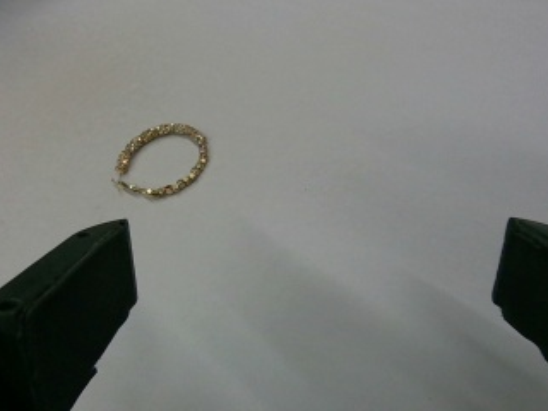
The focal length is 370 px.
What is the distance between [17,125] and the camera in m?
0.212

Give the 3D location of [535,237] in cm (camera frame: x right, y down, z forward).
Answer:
(5.3, 0.6, 7.4)

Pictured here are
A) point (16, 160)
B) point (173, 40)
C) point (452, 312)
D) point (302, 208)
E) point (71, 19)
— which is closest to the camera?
point (452, 312)

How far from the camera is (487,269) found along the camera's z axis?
0.395 ft

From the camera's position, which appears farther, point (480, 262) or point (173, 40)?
point (173, 40)

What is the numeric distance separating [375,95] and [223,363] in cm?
13.4

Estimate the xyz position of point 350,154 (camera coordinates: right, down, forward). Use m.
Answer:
(0.032, -0.021, 0.158)

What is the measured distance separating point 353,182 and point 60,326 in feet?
0.373

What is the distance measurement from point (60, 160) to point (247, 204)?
105 mm

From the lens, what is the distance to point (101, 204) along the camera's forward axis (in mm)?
166

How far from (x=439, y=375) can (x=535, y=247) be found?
52 millimetres

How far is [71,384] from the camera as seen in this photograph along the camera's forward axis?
6.6 cm

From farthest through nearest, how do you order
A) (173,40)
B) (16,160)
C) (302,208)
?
(173,40)
(16,160)
(302,208)

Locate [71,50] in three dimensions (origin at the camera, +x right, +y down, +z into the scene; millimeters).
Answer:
(-136, -104, 250)

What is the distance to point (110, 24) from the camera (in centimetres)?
26.2

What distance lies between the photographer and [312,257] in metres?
0.134

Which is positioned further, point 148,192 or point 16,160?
point 16,160

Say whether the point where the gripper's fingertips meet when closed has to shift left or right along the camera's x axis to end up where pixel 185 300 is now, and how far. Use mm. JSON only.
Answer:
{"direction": "left", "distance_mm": 42}

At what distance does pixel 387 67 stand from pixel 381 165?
64mm

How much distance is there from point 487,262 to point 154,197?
131 millimetres

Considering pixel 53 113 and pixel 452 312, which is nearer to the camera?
pixel 452 312

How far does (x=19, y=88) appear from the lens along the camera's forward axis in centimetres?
23.4

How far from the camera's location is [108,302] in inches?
3.09

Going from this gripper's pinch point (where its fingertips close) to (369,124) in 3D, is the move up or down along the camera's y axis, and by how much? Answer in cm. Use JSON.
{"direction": "up", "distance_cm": 4.3}

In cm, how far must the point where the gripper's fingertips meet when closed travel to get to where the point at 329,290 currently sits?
2.8

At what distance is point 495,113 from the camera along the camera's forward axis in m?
0.157

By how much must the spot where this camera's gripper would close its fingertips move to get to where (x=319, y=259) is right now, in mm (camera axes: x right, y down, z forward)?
(6, 13, 21)
